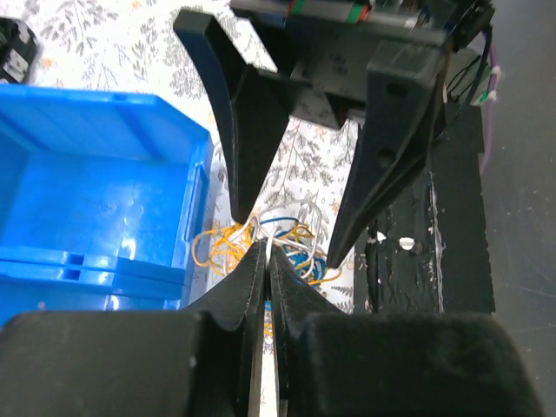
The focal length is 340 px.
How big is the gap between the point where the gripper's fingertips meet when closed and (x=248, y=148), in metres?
0.073

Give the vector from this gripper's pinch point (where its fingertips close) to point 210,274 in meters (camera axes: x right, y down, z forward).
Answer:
(-0.061, 0.047, 0.205)

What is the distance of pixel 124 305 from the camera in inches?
13.48

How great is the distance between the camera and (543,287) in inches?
13.63

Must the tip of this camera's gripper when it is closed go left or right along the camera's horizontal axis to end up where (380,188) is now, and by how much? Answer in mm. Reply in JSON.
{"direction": "right", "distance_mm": 56}

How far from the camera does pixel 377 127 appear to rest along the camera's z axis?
0.436ft

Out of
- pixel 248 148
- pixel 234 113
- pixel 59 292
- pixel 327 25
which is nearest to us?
pixel 327 25

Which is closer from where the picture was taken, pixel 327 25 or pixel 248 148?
pixel 327 25

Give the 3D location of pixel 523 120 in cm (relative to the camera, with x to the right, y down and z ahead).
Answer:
(30.4, -11.0, 40.6)

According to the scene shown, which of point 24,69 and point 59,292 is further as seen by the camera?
point 24,69

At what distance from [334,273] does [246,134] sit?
0.211m

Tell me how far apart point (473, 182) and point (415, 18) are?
32.6cm

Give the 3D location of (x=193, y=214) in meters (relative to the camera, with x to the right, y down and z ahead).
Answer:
(-0.073, 0.002, 0.319)

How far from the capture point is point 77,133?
0.347 metres

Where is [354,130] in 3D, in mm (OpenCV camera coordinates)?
(99, -96, 403)

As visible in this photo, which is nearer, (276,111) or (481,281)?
(276,111)

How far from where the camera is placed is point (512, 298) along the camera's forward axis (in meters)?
0.343

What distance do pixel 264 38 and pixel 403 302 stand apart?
0.288 meters

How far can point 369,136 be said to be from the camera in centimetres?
13.9

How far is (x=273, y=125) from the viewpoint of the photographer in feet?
0.704

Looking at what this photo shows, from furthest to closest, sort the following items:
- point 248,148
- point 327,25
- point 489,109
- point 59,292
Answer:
point 489,109
point 59,292
point 248,148
point 327,25

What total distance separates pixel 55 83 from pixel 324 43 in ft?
1.398

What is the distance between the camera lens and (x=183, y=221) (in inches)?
12.35

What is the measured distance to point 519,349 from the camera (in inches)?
1.24

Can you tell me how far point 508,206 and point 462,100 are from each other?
139 millimetres

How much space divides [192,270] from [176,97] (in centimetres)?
22.3

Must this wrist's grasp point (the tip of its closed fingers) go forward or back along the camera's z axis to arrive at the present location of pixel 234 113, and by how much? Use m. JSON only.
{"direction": "forward", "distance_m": 0.027}
